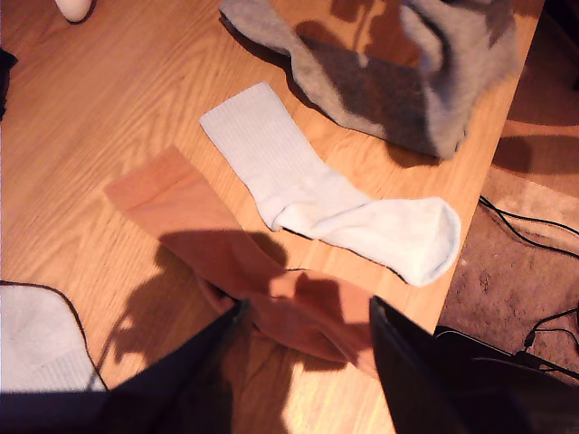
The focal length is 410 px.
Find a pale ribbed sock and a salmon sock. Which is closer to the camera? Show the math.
Pale ribbed sock: at (302, 196), depth ≈ 33.5 cm
Salmon sock: at (310, 311), depth ≈ 28.7 cm
Compare the depths: 28.7 < 33.5
Closer to the camera: salmon sock
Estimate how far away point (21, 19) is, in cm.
40.4
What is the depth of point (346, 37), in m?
0.401
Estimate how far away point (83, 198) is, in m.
0.337
